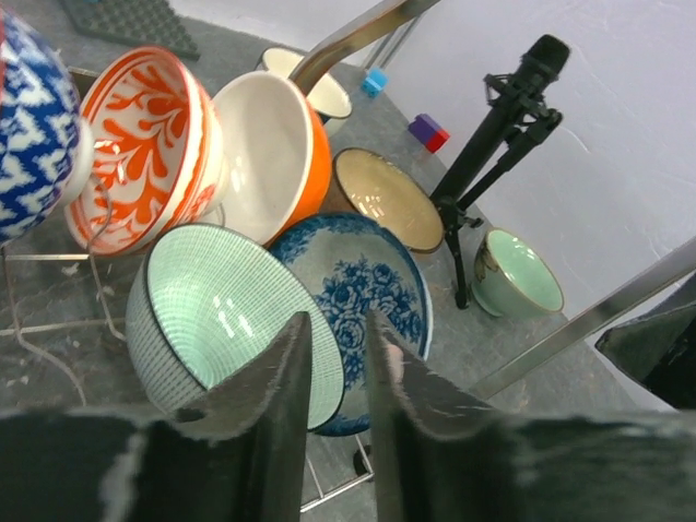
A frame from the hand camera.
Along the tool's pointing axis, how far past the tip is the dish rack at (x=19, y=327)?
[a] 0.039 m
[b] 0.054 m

b

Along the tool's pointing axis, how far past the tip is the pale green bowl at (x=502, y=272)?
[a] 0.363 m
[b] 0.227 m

b

